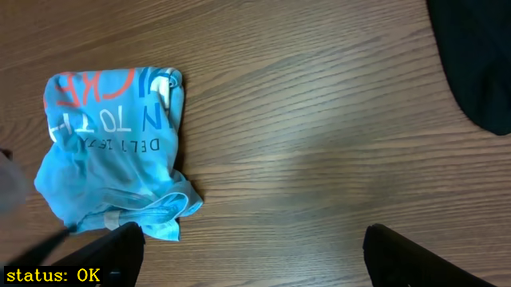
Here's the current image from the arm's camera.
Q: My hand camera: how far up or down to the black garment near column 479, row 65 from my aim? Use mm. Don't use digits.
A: Up: thirty-three millimetres.
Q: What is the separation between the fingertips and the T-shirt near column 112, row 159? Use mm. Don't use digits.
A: Three hundred five millimetres.
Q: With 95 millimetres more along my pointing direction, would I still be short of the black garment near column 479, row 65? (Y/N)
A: Y.
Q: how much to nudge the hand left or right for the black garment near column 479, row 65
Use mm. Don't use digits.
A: Right: two hundred thirty-nine millimetres.
